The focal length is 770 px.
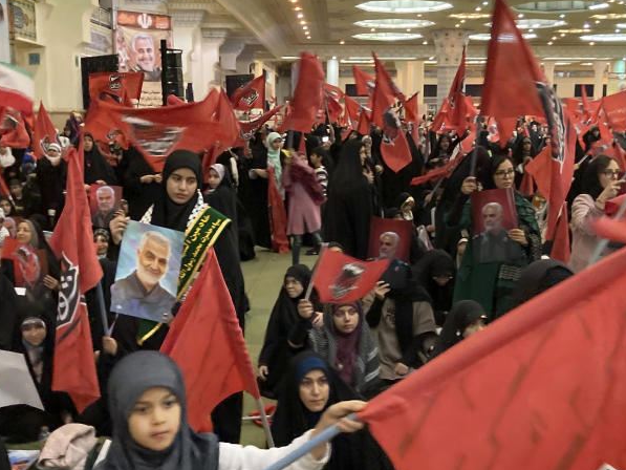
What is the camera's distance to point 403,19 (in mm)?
24392

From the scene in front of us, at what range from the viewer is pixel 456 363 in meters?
1.15

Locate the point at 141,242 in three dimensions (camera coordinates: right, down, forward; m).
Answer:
(-0.63, 0.03, 2.86)

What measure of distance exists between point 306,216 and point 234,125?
6.11 feet

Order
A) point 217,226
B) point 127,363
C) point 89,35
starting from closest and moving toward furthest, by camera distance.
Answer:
1. point 127,363
2. point 217,226
3. point 89,35

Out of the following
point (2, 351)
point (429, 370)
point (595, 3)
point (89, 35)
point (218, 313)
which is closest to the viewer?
point (429, 370)

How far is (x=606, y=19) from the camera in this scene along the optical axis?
23513mm

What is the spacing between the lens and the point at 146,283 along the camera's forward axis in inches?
113

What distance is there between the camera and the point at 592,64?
1543 inches

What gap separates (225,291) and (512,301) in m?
1.79

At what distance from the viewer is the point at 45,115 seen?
8016mm

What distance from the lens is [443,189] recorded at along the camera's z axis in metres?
6.59

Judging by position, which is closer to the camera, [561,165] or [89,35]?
[561,165]

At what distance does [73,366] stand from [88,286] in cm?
33

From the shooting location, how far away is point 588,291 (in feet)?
3.65

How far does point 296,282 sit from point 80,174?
1.54 meters

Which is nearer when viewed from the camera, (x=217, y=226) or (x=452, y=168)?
(x=217, y=226)

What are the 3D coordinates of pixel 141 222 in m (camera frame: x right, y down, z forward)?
(-0.65, -0.04, 2.94)

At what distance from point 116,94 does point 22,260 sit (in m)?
2.77

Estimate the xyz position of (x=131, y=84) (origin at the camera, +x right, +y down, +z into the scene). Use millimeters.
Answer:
(-1576, -1306, 6817)

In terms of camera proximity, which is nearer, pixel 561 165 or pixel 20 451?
pixel 561 165

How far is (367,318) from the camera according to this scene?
14.5 ft

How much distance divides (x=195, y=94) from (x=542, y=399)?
19.7 meters
